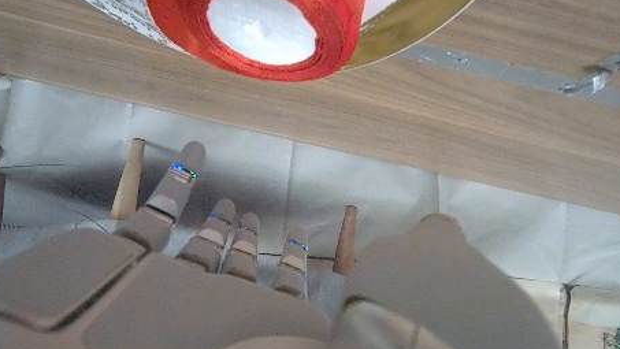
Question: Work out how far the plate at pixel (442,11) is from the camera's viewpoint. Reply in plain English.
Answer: The distance from the camera to the plate at pixel (442,11) is 16.9 centimeters.

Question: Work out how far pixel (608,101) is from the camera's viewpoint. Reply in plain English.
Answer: The distance from the camera to pixel (608,101) is 25.3 centimeters.

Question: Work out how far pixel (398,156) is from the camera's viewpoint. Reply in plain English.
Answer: The distance from the camera to pixel (398,156) is 46.1 centimeters.

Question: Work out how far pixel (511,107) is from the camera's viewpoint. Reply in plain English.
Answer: The distance from the camera to pixel (511,107) is 28.3 centimeters.

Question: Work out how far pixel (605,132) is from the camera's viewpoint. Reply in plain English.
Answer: The distance from the camera to pixel (605,132) is 29.8 centimeters.

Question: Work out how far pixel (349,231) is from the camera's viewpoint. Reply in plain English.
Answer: The distance from the camera to pixel (349,231) is 47.5 centimeters.

